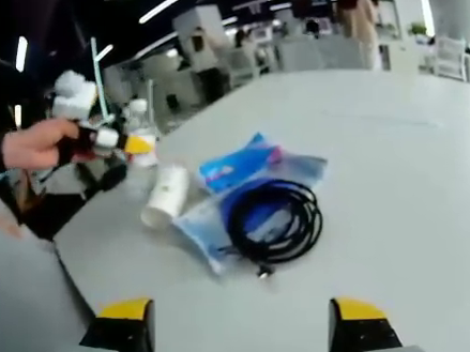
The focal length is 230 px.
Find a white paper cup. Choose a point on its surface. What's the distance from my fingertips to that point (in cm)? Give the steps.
Where the fingertips would meet: pixel (251, 292), depth ≈ 12.8 cm
White paper cup: pixel (170, 192), depth ≈ 30.8 cm
Forward = object depth - fingertip depth = 30.8 - 12.8 = 18.0 cm
Right of the fingertips ≈ -9.7 cm
Down from the fingertips ≈ -6.6 cm
Distance = √(forward² + right² + down²) = √(18.0² + (-9.7)² + (-6.6)²) = 21.5 cm
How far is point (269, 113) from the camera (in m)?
0.565
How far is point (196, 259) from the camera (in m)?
0.262
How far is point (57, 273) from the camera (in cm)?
31.2
